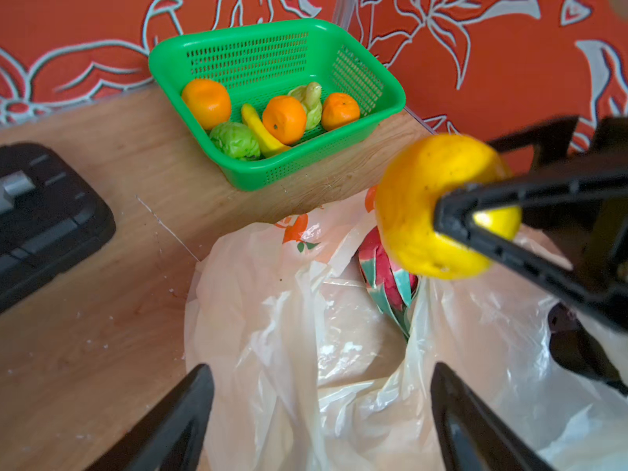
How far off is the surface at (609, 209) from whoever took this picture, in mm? 97
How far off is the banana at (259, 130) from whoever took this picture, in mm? 430
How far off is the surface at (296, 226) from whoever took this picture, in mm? 226
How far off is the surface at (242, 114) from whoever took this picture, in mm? 452
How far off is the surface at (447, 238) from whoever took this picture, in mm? 124
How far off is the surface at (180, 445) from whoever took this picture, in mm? 82
